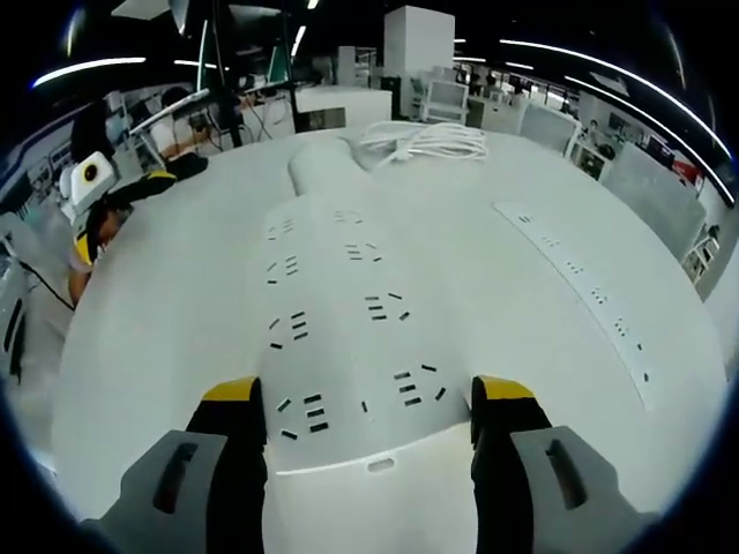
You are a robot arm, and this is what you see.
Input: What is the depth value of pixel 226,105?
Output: 582mm
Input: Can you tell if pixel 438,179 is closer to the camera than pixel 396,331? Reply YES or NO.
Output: NO
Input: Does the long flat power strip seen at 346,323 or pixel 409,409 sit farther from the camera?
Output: The long flat power strip seen at 346,323
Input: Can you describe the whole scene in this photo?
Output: A gripper with black and yellow fingertips is over a white table, with a white power strip between its jaws. Another white strip with sockets lies to the right, and a bundle of white cable sits toward the back. Behind the table is a busy indoor workspace with long ceiling lights.
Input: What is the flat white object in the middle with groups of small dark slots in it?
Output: It is a power strip.
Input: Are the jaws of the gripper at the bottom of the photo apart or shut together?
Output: The gripper is open, with its two jaws apart.
